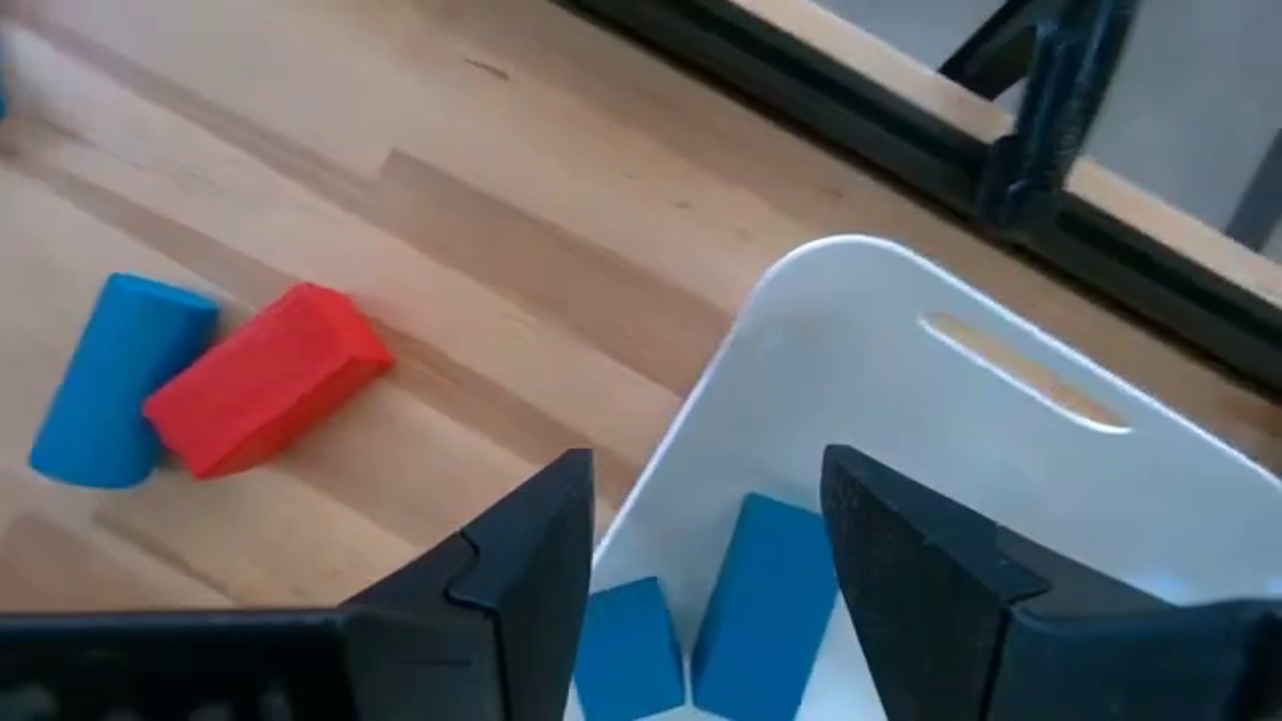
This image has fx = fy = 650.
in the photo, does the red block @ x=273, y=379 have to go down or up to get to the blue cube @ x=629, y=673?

down

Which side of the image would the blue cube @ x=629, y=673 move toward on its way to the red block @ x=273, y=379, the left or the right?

left

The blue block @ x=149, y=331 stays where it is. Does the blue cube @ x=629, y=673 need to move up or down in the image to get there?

up

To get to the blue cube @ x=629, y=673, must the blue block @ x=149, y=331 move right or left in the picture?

right

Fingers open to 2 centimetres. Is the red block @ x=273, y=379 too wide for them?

yes

